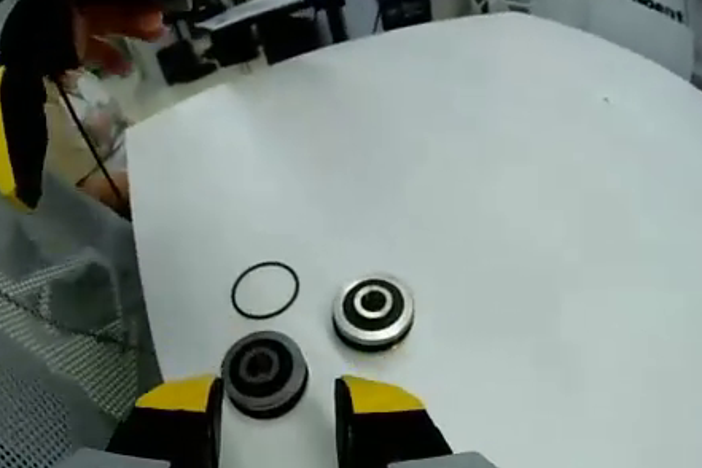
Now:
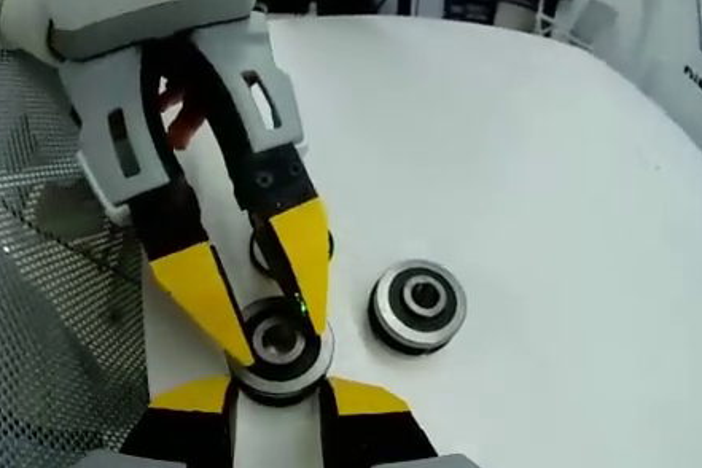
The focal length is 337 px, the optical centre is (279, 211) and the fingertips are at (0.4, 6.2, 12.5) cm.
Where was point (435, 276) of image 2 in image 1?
[380, 283]
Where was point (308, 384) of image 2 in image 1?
[290, 395]
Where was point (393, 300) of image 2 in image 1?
[348, 311]
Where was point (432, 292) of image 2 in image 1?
[379, 297]
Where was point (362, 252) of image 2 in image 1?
[321, 279]
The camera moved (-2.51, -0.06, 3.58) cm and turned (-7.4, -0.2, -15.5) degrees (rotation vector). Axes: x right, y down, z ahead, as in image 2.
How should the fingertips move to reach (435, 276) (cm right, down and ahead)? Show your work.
In image 1: (380, 283)
Lens distortion: too large to triangulate
Depth by eye: about 13.6 cm
Right of the camera: about 6.9 cm
Down from the camera: about 2.9 cm
Offset = (right, down, depth) - fingertips = (6.9, 2.9, 13.6) - (0.4, 6.2, 12.5) = (6.5, -3.3, 1.1) cm
Between the fingers? no
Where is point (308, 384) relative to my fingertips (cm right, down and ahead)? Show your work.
In image 1: (290, 395)
Lens distortion: too large to triangulate
Depth by eye: about 11.0 cm
Right of the camera: about 1.0 cm
Down from the camera: about 6.3 cm
Offset = (right, down, depth) - fingertips = (1.0, 6.3, 11.0) - (0.4, 6.2, 12.5) = (0.6, 0.1, -1.5) cm
Between the fingers? yes
